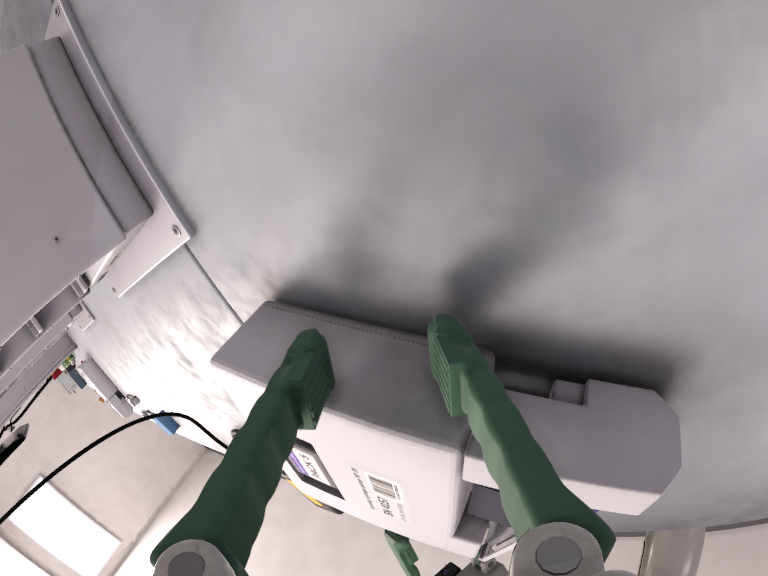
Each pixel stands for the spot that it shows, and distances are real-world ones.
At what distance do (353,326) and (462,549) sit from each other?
213 mm

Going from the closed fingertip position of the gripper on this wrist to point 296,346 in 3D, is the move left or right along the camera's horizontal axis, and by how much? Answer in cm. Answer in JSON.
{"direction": "left", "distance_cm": 3.7}

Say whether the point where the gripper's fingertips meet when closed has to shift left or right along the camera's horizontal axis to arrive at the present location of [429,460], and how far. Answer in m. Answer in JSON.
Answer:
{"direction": "right", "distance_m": 0.023}

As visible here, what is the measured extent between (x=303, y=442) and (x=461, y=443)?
13.0 cm

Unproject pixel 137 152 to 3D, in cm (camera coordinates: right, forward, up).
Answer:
(-17.9, 21.9, 9.9)

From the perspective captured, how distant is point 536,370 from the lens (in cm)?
19.2

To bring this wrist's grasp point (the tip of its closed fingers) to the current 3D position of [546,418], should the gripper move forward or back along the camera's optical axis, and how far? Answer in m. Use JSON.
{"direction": "back", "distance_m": 0.019}

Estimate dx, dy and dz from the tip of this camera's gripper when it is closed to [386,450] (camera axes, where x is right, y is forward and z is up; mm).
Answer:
(3, 2, -50)

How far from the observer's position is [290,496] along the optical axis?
3.299 m

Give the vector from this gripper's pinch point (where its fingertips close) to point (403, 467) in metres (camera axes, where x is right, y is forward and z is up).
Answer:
(0.012, 0.008, -0.063)

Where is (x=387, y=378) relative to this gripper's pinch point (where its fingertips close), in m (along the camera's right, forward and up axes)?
(0.004, 0.015, -0.015)

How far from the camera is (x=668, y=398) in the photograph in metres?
0.161

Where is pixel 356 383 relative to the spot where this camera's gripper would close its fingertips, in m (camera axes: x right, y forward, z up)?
(-0.012, 0.015, -0.018)

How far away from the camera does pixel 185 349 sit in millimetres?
421

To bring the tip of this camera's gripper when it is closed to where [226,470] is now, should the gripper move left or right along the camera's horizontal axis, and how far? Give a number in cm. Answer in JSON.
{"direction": "left", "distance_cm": 4.3}

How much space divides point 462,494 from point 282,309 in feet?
0.551

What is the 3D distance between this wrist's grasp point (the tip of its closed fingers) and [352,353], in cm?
3.6

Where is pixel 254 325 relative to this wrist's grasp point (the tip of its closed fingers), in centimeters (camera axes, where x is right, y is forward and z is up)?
(-8.3, 6.2, 0.7)

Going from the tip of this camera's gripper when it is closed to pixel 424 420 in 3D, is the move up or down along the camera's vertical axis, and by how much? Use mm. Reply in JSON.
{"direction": "down", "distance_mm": 30}

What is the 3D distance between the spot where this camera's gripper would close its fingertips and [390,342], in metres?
0.036
